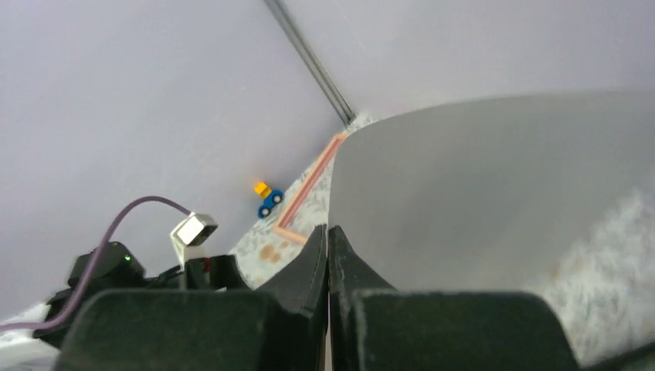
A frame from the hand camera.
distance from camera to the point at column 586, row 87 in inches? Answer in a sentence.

The depth is 17.3 in.

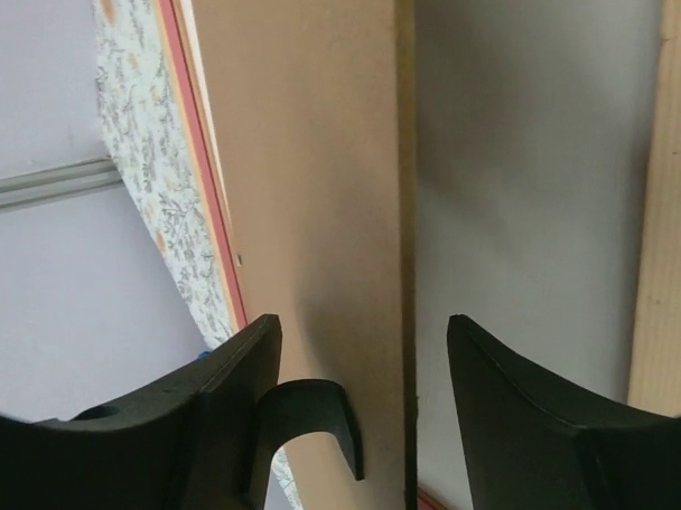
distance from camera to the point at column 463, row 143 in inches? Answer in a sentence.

The depth is 7.2 in.

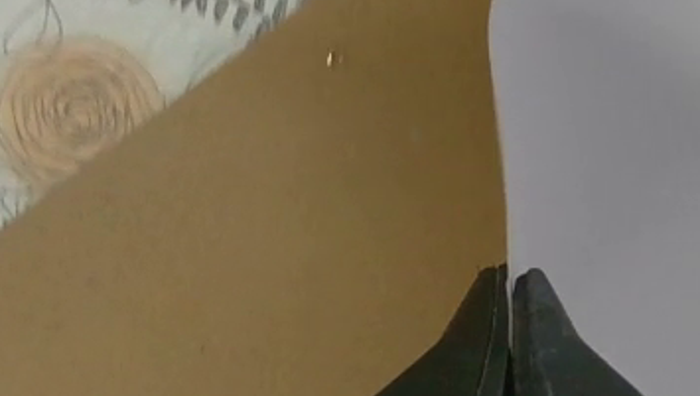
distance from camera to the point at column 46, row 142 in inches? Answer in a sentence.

The depth is 8.6 in.

